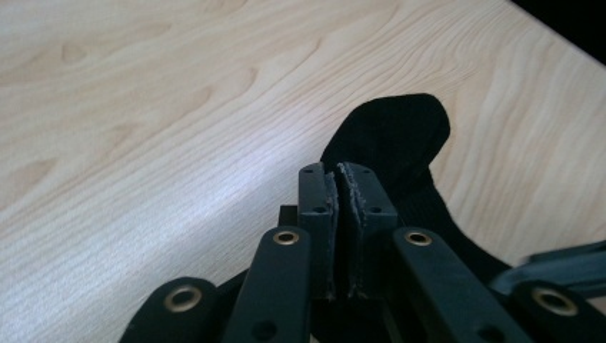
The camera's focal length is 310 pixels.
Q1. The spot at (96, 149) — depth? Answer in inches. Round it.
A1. 6 in

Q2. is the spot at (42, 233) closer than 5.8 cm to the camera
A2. no

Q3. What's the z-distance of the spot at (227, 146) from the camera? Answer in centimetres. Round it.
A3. 16 cm

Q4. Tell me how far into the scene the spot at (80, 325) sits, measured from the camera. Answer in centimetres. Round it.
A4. 11 cm

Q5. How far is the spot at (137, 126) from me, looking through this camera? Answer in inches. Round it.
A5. 6 in

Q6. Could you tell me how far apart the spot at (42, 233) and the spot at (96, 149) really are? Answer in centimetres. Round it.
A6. 4 cm

